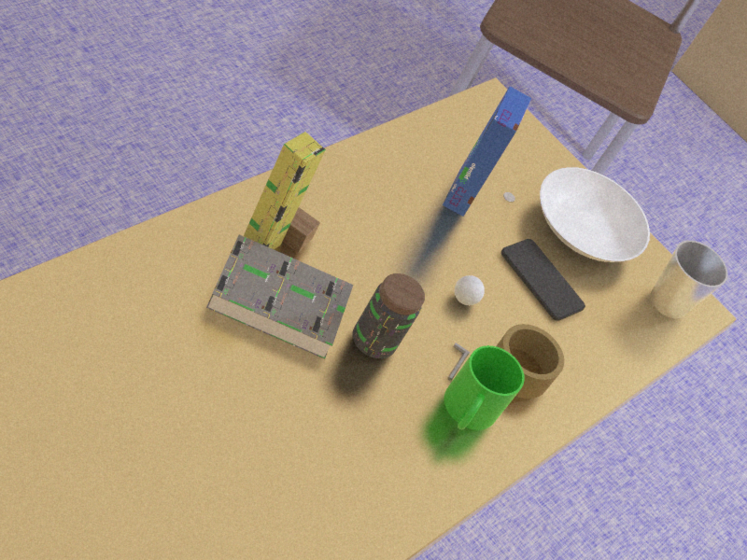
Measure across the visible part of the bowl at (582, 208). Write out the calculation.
Actual size ≈ 19.0 cm
Opposite edges: (543, 182), (644, 249)
Apparent size = √((644 − 543)² + (249 − 182)²) = 121 px
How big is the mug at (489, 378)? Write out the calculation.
Actual size ≈ 11.4 cm
Opposite edges: (456, 421), (509, 354)
Apparent size = √((509 − 456)² + (421 − 354)²) = 85 px
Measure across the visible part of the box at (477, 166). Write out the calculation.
Actual size ≈ 20.8 cm
Opposite edges: (452, 210), (521, 93)
Apparent size = √((521 − 452)² + (210 − 93)²) = 136 px
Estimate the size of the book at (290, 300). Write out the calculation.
Actual size ≈ 17.0 cm
Opposite edges: (222, 270), (340, 322)
Apparent size = √((340 − 222)² + (322 − 270)²) = 129 px
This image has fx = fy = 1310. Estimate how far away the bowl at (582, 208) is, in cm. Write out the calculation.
Distance from the camera = focal length × actual size ÷ apparent size = 1310 × 19.0 ÷ 121 = 205.7 cm
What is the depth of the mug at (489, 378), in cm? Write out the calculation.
Distance from the camera = focal length × actual size ÷ apparent size = 1310 × 11.4 ÷ 85 = 175.7 cm
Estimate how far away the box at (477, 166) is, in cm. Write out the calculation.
Distance from the camera = focal length × actual size ÷ apparent size = 1310 × 20.8 ÷ 136 = 200.4 cm
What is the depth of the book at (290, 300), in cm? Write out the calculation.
Distance from the camera = focal length × actual size ÷ apparent size = 1310 × 17.0 ÷ 129 = 172.6 cm
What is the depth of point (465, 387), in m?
1.71
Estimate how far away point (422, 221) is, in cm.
195.8
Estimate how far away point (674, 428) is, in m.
3.02
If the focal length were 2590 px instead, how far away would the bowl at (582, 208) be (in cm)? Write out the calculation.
Distance from the camera = focal length × actual size ÷ apparent size = 2590 × 19.0 ÷ 121 = 406.7 cm
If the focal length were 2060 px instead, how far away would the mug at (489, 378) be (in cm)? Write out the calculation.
Distance from the camera = focal length × actual size ÷ apparent size = 2060 × 11.4 ÷ 85 = 276.3 cm
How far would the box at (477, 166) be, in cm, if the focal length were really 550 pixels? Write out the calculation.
Distance from the camera = focal length × actual size ÷ apparent size = 550 × 20.8 ÷ 136 = 84.1 cm
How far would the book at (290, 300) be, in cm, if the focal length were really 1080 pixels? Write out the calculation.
Distance from the camera = focal length × actual size ÷ apparent size = 1080 × 17.0 ÷ 129 = 142.3 cm
